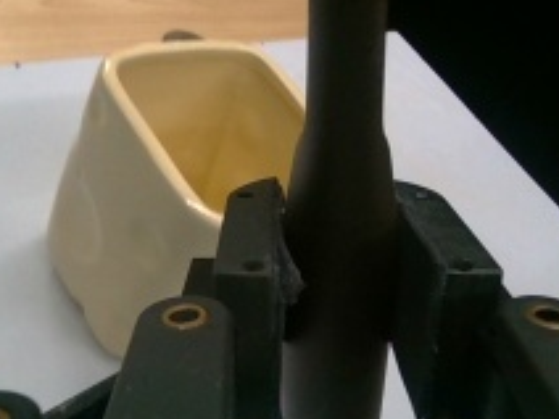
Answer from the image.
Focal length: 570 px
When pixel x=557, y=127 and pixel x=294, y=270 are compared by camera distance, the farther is pixel x=557, y=127.
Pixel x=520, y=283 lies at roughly 43.0cm from the camera.
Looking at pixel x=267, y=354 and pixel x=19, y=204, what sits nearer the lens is pixel x=267, y=354.
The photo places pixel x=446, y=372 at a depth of 8.2cm.
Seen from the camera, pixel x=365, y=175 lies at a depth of 8.9cm.
